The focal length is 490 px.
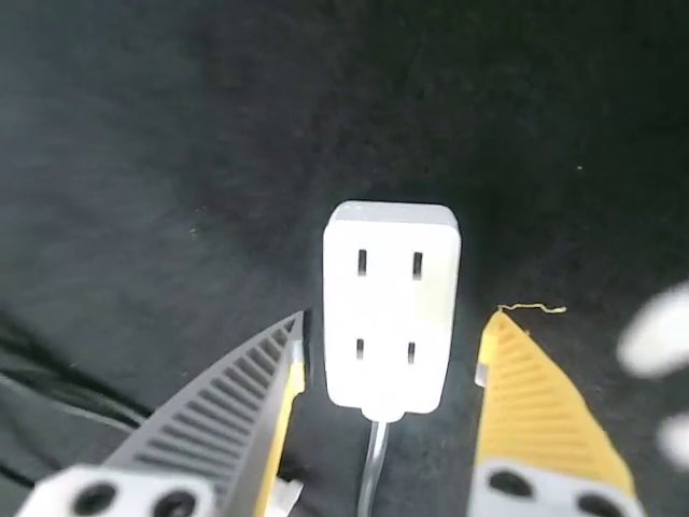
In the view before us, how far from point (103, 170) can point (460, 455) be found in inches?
5.08

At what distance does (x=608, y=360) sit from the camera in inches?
5.14

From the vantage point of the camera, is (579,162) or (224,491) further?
(579,162)

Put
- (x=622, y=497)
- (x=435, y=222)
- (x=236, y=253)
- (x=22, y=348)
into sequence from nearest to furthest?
(x=622, y=497) → (x=435, y=222) → (x=236, y=253) → (x=22, y=348)

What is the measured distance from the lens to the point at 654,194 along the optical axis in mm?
115

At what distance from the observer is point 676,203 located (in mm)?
115

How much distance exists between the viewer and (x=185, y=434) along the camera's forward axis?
0.286 ft

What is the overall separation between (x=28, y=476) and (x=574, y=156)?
20.5cm

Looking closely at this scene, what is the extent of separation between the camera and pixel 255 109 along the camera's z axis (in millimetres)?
121

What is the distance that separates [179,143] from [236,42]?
0.096ft

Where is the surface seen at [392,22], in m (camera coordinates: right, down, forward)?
(0.013, -0.052, 0.111)

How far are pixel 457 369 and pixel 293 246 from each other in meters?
0.057

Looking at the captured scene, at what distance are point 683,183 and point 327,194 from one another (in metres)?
0.083

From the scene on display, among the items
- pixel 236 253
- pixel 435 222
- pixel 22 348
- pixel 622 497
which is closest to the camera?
pixel 622 497

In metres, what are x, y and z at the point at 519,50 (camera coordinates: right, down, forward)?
(0.041, -0.045, 0.109)

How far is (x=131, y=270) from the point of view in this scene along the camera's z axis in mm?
140

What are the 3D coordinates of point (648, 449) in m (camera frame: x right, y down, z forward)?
(0.089, 0.055, 0.137)

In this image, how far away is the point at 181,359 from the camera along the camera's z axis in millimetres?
148

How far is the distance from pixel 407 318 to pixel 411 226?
22 millimetres

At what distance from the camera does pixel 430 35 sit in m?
0.111

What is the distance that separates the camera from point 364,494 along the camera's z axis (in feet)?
0.511

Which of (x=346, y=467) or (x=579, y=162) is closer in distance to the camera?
(x=579, y=162)
